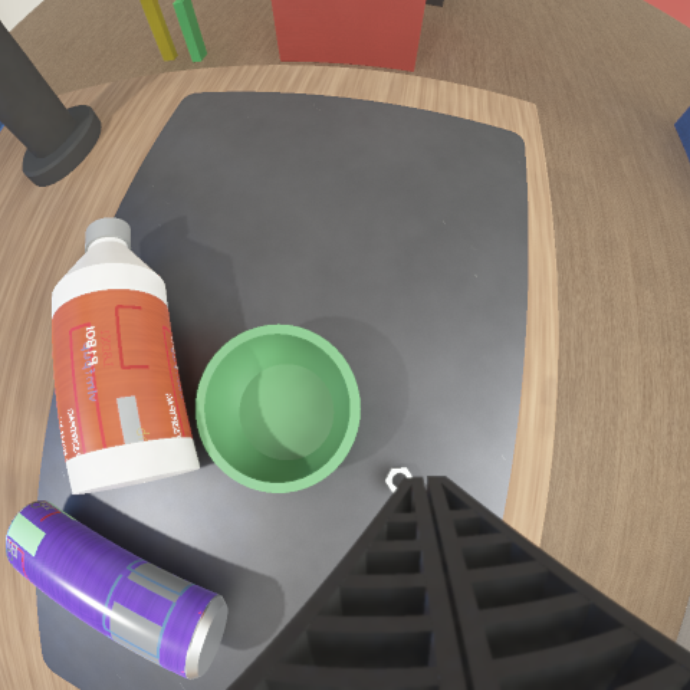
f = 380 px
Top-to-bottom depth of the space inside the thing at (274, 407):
1 inch
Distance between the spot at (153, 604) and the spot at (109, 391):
4 inches
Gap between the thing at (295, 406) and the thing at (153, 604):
3 inches
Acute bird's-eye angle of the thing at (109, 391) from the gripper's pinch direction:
73°
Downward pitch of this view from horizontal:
76°
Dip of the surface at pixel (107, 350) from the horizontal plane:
29°
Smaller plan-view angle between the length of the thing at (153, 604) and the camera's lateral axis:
16°
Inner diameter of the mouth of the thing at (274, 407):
3 inches
